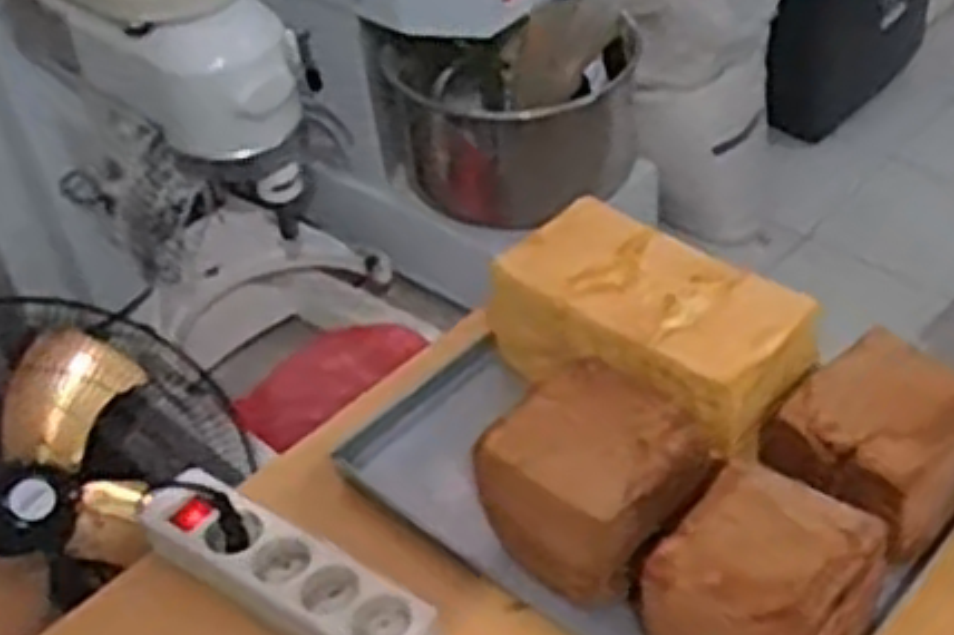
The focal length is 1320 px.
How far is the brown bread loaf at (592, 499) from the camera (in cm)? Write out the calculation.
Opposite edges: (647, 385), (519, 564)
Actual size: about 14.7 cm
Apparent size = sqrt((647 - 519)^2 + (564 - 385)^2) = 220 px
Distance = focal length * actual size / apparent size = 1320 * 14.7 / 220 = 88.2 cm
